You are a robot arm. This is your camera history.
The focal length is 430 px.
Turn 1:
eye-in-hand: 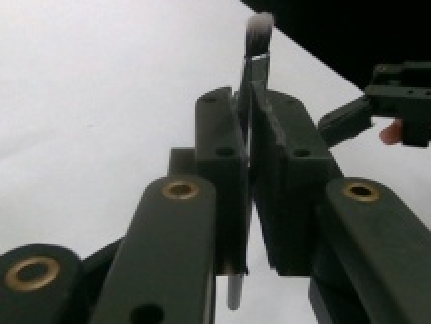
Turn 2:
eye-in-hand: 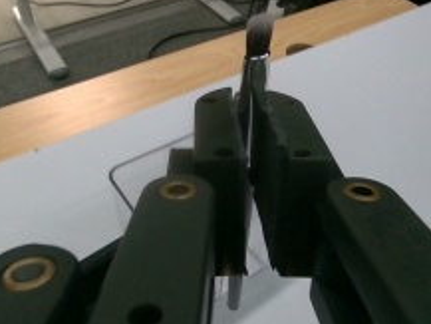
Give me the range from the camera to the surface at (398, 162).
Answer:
About 0.400 m.
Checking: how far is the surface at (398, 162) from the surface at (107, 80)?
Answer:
About 0.323 m.
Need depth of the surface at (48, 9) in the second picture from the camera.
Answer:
About 1.850 m.
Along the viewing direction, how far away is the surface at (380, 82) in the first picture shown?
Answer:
About 0.294 m.
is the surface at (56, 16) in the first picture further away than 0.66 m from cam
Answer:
No.
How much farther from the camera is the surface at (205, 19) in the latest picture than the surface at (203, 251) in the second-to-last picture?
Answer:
1.819 m.
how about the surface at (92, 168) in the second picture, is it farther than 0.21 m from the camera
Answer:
Yes.
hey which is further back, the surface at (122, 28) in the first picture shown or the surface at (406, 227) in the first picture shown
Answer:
The surface at (122, 28) in the first picture shown.
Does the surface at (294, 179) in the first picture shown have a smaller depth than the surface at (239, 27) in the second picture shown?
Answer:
Yes.
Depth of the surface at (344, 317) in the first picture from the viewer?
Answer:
About 0.078 m.
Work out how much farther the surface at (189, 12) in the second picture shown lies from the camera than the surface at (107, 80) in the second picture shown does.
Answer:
About 1.415 m.
